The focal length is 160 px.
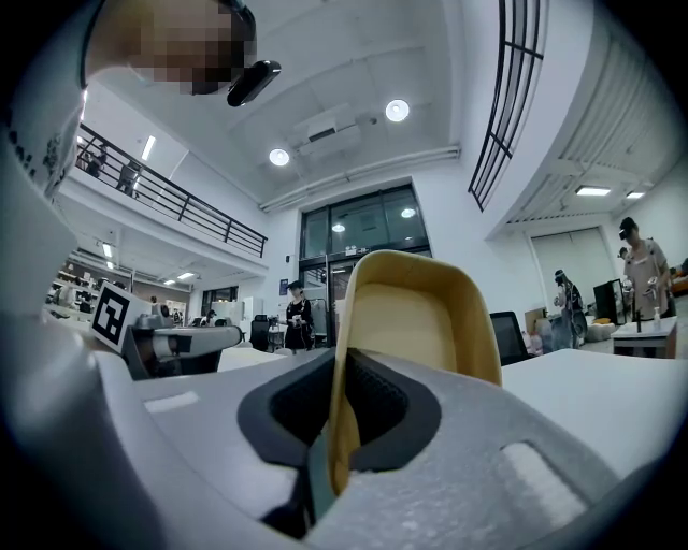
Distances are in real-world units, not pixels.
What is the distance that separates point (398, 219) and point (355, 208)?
1272 millimetres

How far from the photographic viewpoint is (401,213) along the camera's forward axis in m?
3.91

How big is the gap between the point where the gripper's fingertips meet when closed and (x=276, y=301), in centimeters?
446.5

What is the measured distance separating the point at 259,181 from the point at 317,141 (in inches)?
96.83

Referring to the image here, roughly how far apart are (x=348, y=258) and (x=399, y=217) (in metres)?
1.66

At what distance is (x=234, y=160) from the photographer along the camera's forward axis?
3.62 metres

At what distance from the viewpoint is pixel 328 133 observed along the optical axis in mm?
2754

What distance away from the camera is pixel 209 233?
319.9 cm

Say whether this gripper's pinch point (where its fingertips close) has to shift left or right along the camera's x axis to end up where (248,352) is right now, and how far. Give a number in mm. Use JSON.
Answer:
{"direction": "left", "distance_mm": 835}

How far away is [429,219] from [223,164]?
5488 millimetres

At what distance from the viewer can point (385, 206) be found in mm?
4118

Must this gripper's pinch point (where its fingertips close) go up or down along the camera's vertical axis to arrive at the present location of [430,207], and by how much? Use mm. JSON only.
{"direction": "up", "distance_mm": 1417}

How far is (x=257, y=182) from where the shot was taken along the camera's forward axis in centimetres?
447.5

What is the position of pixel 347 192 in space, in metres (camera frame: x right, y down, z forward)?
(0.123, -2.090, 4.286)

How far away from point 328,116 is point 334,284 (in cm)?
391.4

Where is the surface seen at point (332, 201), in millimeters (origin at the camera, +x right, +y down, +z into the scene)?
(-314, -1964, 4595)

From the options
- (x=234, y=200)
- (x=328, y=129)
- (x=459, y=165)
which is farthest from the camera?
(x=234, y=200)

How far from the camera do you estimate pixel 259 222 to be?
4.76 m

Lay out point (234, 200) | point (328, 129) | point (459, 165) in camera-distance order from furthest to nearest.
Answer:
1. point (234, 200)
2. point (459, 165)
3. point (328, 129)

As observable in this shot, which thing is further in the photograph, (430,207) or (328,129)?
(430,207)

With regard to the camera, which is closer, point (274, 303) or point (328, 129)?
point (328, 129)

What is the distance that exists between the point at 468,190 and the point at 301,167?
4507 mm

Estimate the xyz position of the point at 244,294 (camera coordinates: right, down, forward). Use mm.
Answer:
(-3139, 865, 4668)

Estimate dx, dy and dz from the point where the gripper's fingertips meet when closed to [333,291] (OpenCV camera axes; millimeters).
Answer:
(-227, 531, 3820)

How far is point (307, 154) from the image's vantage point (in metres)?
3.57

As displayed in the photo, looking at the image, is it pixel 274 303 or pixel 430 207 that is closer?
pixel 430 207

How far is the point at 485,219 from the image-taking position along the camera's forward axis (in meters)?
2.51
